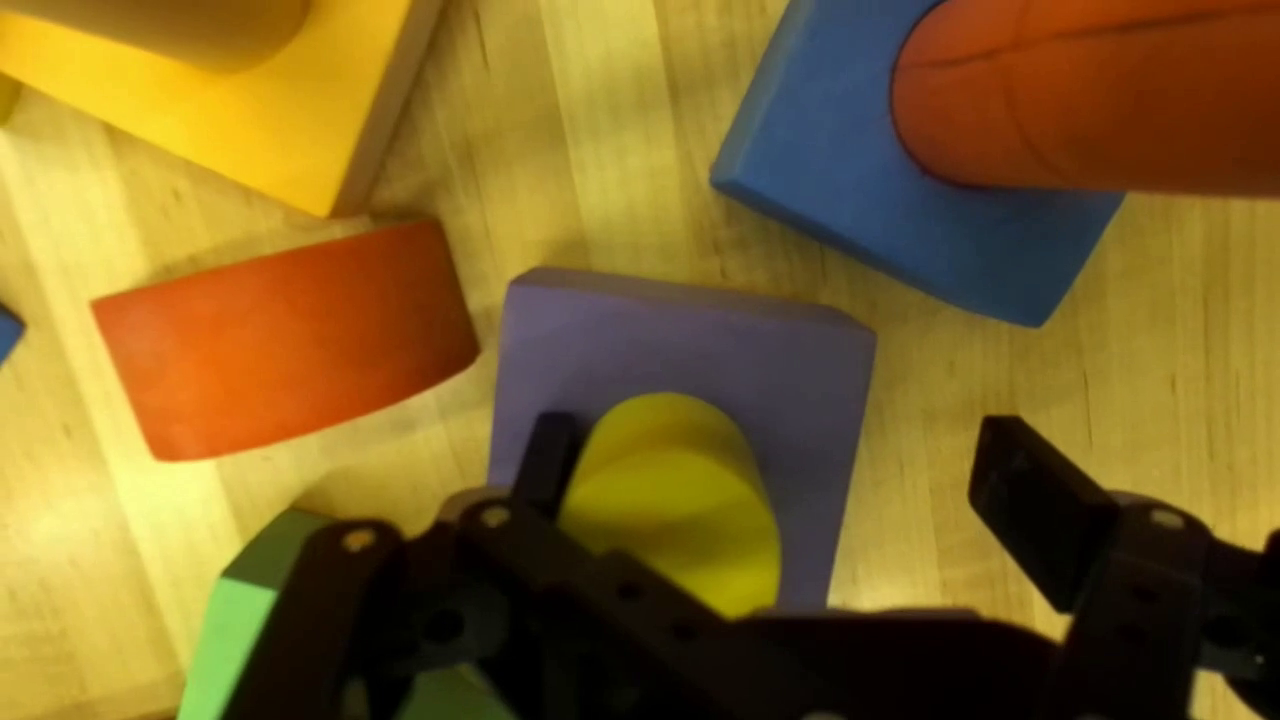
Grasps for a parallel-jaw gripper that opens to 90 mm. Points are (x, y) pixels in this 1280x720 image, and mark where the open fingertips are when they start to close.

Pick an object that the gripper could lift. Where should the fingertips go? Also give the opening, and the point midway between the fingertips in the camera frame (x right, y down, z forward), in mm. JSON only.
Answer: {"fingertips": [[267, 204], [352, 443]], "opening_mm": 60, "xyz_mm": [-78, -8, 175]}

